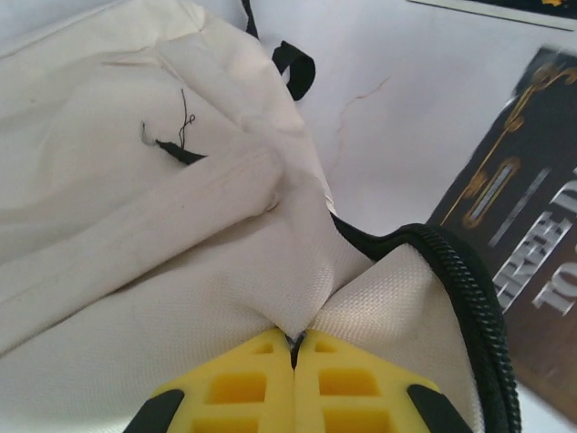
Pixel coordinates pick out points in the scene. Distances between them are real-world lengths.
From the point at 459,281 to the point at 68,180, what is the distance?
0.848ft

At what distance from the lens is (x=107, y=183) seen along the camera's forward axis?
0.249 meters

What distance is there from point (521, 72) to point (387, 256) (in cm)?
40.1

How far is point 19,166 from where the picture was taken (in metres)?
0.249

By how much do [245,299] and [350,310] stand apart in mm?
28

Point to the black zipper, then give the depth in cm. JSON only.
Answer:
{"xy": [477, 298], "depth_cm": 8.0}

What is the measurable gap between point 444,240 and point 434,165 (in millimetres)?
283

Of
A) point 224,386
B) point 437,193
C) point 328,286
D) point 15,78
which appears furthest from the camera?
point 437,193

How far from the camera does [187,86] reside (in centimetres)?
28.1

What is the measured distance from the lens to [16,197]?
0.789ft

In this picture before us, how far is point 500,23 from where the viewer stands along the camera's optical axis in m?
0.385

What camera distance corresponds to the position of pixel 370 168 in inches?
13.20

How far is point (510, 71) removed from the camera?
379mm

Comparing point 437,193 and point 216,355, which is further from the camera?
point 437,193

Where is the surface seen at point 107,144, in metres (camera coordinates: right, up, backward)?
(-0.132, 0.052, -0.259)

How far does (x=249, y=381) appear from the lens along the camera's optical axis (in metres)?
0.072

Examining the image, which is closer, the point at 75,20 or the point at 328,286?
the point at 328,286

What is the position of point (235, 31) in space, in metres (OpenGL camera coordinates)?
(-0.045, 0.156, -0.301)
